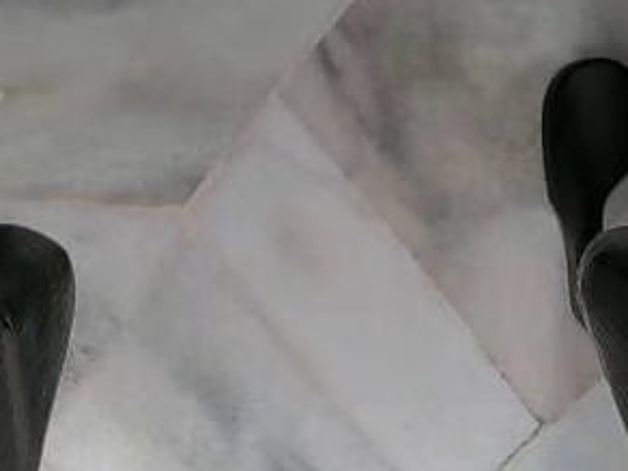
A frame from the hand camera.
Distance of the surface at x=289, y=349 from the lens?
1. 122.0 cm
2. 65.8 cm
2.
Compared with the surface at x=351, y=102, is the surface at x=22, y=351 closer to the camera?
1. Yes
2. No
1.
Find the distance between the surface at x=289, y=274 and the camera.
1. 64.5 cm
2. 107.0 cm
1.
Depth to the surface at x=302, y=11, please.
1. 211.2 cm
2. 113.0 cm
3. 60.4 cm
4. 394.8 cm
3.
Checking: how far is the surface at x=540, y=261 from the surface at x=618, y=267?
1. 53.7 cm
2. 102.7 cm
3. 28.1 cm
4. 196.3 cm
1.
